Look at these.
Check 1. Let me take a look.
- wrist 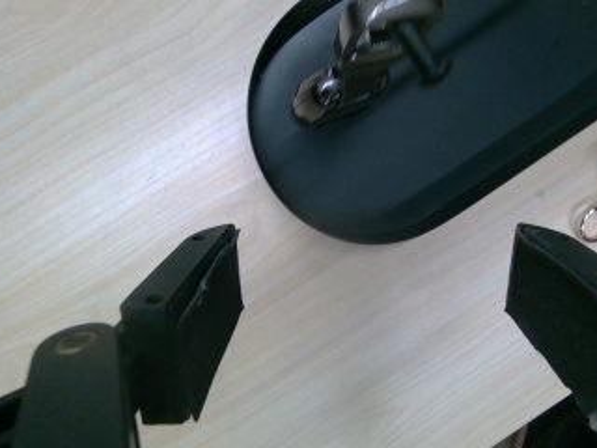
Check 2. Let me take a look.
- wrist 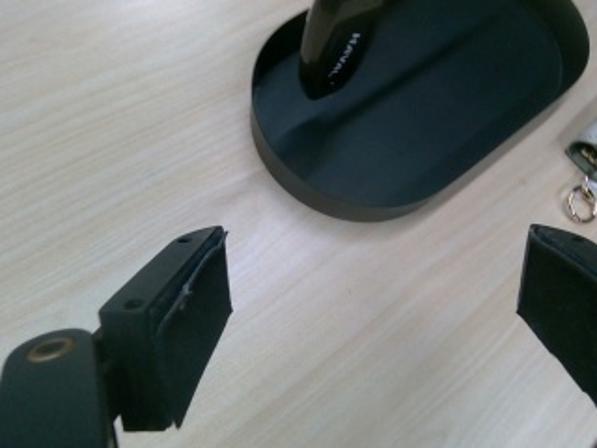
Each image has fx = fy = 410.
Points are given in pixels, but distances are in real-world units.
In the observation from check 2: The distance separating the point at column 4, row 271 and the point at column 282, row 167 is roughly 6 inches.
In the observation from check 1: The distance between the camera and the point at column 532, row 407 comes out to 12 inches.
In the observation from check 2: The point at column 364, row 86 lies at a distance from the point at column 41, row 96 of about 8 inches.
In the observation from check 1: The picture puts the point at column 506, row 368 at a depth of 11 inches.
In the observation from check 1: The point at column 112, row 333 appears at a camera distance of 3 inches.
